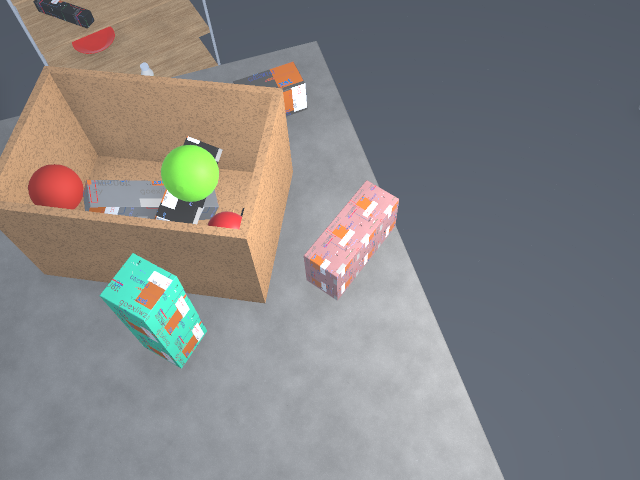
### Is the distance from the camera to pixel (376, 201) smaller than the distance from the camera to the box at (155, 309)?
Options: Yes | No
No

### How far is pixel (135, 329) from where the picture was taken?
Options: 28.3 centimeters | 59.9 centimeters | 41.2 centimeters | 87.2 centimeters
87.2 centimeters

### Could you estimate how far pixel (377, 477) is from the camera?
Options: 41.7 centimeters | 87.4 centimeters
87.4 centimeters

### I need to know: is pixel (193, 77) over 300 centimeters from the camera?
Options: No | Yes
No

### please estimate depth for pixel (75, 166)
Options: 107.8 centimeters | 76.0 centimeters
107.8 centimeters

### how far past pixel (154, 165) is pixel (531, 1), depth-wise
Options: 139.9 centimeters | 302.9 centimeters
139.9 centimeters

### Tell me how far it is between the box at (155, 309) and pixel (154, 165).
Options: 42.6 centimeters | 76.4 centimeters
42.6 centimeters

